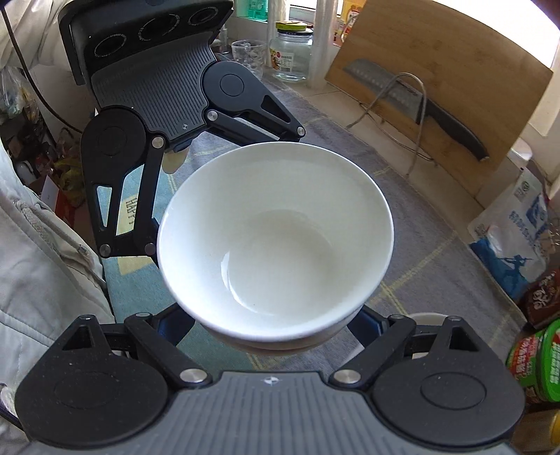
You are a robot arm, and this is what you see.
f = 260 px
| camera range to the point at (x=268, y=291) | 13.7 centimetres |
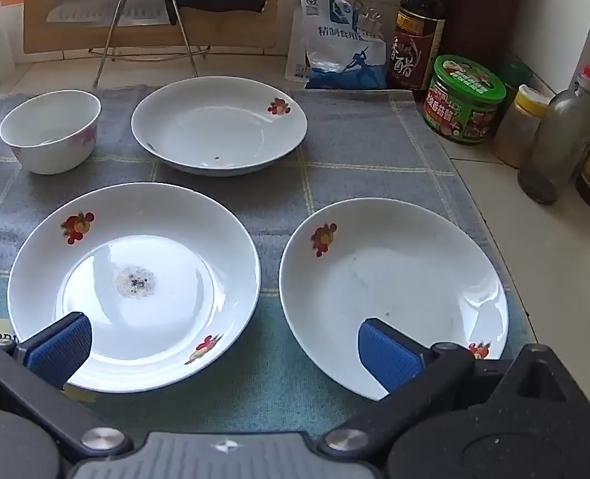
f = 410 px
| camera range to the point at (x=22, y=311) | 23.9 centimetres |
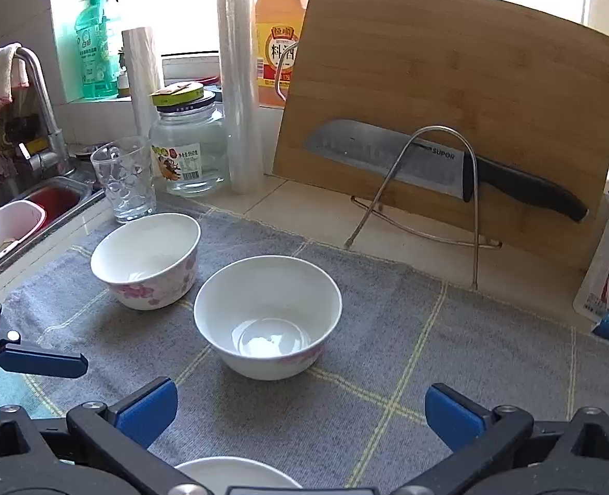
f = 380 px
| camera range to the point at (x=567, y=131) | 30.3 centimetres |
